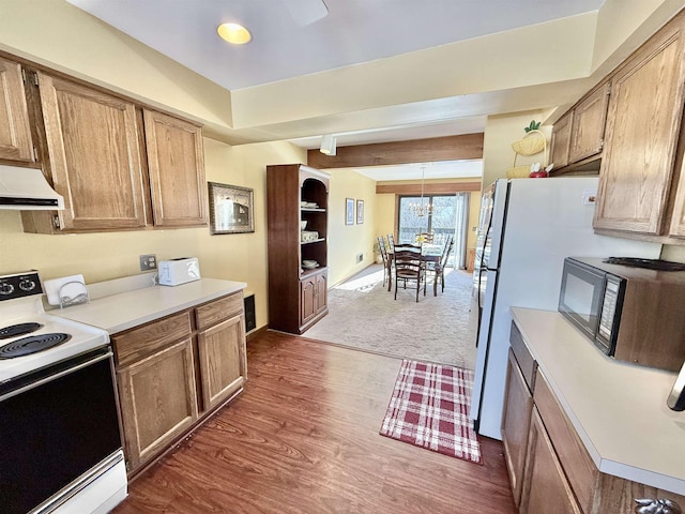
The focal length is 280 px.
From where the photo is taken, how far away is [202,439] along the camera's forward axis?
1868 mm

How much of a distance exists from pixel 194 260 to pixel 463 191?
22.2 ft

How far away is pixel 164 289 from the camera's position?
80.7 inches

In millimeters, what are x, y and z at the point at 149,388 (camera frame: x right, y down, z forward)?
(-1115, 757, 1595)

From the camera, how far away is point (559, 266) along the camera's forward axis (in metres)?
1.62

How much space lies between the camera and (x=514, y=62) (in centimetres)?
154

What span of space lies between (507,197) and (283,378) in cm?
232

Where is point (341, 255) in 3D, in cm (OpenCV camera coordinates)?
(-1, -4, 618)

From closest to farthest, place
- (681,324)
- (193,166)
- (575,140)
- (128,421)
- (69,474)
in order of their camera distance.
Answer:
1. (681,324)
2. (69,474)
3. (128,421)
4. (575,140)
5. (193,166)

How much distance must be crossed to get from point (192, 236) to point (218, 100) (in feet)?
3.87

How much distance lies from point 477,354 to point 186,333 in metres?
1.93

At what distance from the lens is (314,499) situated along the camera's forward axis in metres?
1.48

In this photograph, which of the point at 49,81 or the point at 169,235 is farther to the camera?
the point at 169,235

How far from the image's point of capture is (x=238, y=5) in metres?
1.38

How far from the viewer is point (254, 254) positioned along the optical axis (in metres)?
3.35

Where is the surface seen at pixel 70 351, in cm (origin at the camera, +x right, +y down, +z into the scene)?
(-118, 41, 120)

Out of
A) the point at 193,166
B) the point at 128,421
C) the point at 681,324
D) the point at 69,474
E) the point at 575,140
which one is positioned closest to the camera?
the point at 681,324

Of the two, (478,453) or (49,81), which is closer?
(49,81)

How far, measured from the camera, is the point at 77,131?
1.49 metres

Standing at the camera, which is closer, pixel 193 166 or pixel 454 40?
pixel 454 40

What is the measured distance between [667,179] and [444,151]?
262 cm

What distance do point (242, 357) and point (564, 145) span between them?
2900 millimetres

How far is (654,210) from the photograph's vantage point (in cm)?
108
